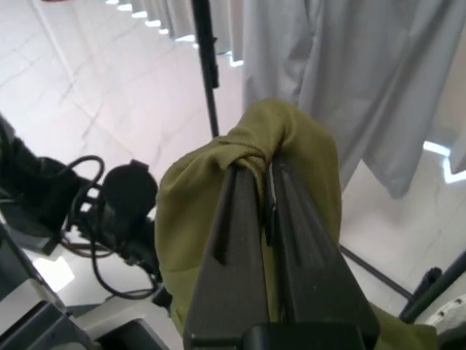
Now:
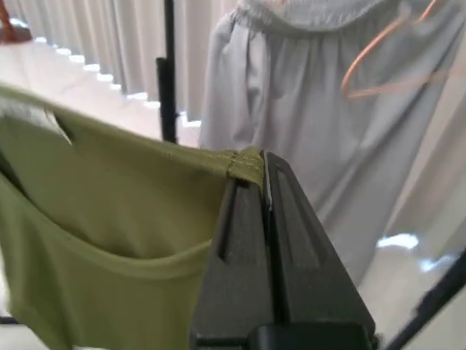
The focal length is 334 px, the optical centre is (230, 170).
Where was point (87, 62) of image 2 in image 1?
[134, 10]
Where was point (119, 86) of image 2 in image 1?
[166, 30]
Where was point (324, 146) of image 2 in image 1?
[371, 44]
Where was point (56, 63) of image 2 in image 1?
[106, 14]
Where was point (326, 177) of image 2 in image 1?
[375, 83]
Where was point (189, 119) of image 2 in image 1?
[234, 58]
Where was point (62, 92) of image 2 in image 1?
[114, 41]
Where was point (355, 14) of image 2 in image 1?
out of view
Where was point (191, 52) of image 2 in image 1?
out of view
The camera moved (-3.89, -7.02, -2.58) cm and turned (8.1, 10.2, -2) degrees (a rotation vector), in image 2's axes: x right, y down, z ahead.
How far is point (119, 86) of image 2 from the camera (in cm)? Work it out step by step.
Same point in image 1: (166, 30)
Lens distortion: small
Corrected for the turn = (166, 30) rotated by (-8.1, -10.2, 2) degrees = (110, 74)
Parallax in y = 74 - 86 = -12 px
Pixels from centre = 74 - 170 = -96 px
Depth = (focal length * move down - pixels from centre * move ahead) / parallax = (334 * (-7.02) - (-96) * (-2.58)) / (-12) = (-2344.68 - 247.68) / (-12) = -2592.36 / (-12) = 216.0 cm
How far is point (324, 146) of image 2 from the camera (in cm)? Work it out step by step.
Same point in image 1: (371, 44)
Lens distortion: small
Corrected for the turn = (371, 44) rotated by (-8.1, -10.2, 2) degrees = (304, 104)
Parallax in y = 104 - 146 = -42 px
Pixels from centre = 104 - 170 = -66 px
Depth = (focal length * move down - pixels from centre * move ahead) / parallax = (334 * (-7.02) - (-66) * (-2.58)) / (-42) = (-2344.68 - 170.28) / (-42) = -2514.96 / (-42) = 59.9 cm
